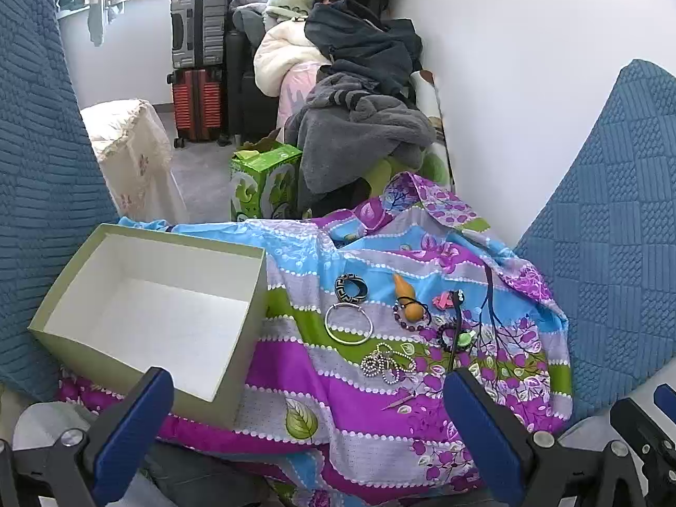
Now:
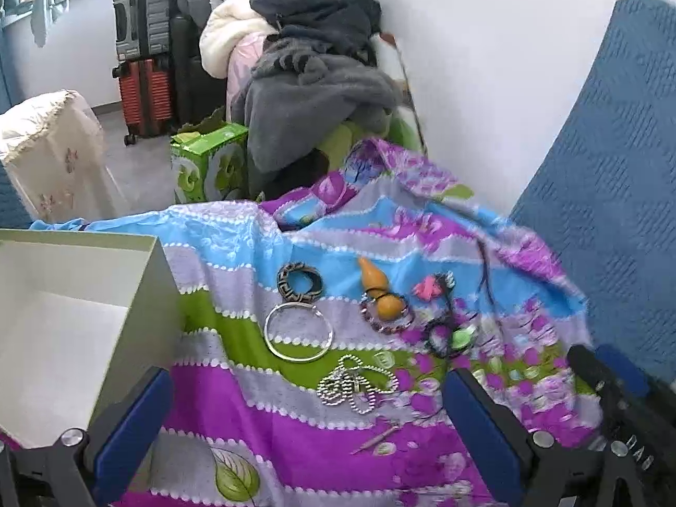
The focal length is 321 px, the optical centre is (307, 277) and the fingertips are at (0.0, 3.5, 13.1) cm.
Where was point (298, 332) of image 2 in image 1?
[348, 324]
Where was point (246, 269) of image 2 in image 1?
[312, 276]
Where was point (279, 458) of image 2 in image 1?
[334, 408]
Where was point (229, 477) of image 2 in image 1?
[297, 420]
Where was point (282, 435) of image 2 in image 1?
[336, 393]
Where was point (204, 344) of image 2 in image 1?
[284, 326]
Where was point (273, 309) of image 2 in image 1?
[331, 306]
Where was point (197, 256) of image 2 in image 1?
[274, 262]
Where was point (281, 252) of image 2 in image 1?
[338, 265]
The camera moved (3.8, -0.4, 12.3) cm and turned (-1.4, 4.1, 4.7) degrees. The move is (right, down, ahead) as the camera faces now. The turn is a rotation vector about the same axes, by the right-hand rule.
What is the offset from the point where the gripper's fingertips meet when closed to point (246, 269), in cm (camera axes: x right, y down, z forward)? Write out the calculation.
In image 1: (312, 276)
Lens distortion: small
Corrected for the turn = (312, 276) rotated by (1.4, -4.1, -4.7) degrees = (289, 269)
Parallax in x = 289 - 246 = 43 px
Pixels from centre = 289 - 307 = -18 px
Depth = (focal length × move right - pixels from centre × move ahead) / parallax = (321 × 3.8 - (-18) × 12.3) / 43 = (1219.8 - (-221.4)) / 43 = 1441.2 / 43 = 33.5 cm
Right of the camera = (x - centre x) × depth / focal length = (246 - 307) × 33.5 / 321 = -6.4 cm
Down from the camera = (y - centre y) × depth / focal length = (269 - 277) × 33.5 / 321 = -0.8 cm
From the fingertips = (right, down, depth) - fingertips = (-6.4, -0.8, 33.5) - (0.0, 3.5, 13.1) = (-6.4, -4.3, 20.4) cm
Between the fingers? no
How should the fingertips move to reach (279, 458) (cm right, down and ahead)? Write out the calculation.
In image 1: (334, 408)
Lens distortion: too large to triangulate
Depth by eye ≈ 22.0 cm
Right of the camera ≈ -2.1 cm
Down from the camera ≈ 14.0 cm
From the fingertips = (right, down, depth) - fingertips = (-2.1, 14.0, 22.0) - (0.0, 3.5, 13.1) = (-2.1, 10.5, 8.9) cm
Between the fingers? no
